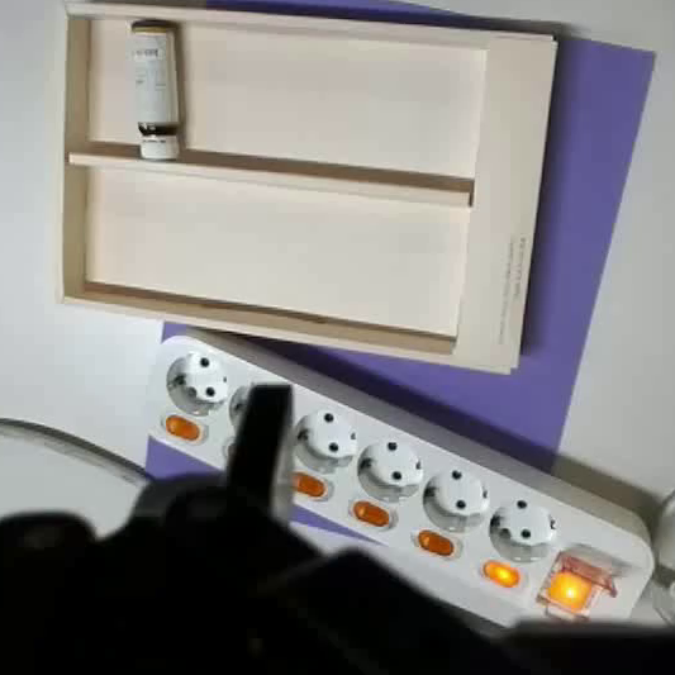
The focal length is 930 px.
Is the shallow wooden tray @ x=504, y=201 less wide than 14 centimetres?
No
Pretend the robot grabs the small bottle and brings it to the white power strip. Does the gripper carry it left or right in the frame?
right
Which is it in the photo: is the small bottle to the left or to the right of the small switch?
left
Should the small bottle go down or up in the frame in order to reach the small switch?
down
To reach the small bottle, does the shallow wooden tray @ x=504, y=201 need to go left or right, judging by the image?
left
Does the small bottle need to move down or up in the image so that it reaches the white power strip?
down
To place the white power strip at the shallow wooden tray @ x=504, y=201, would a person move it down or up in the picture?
up
